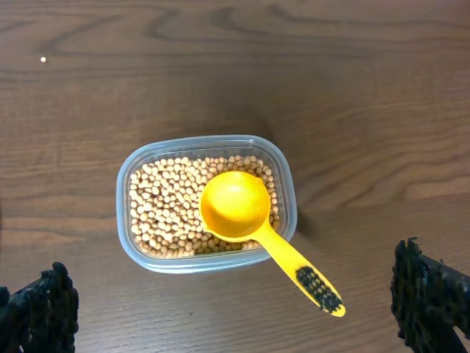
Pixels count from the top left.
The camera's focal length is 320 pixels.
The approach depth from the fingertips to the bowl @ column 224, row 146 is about 8.7 in.
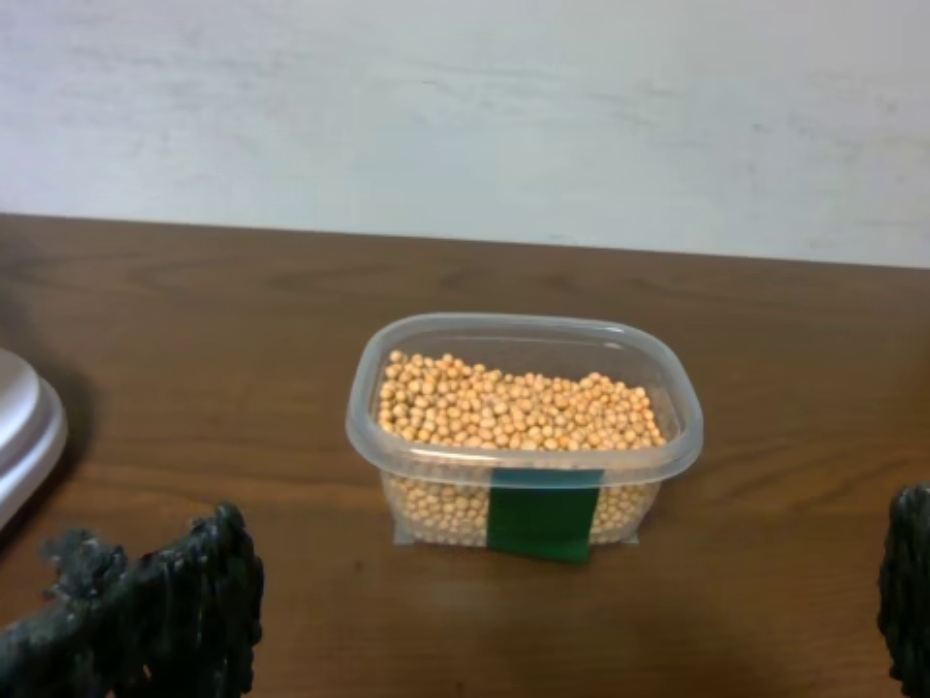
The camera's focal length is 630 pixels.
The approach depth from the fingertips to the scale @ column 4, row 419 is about 6.9 in.
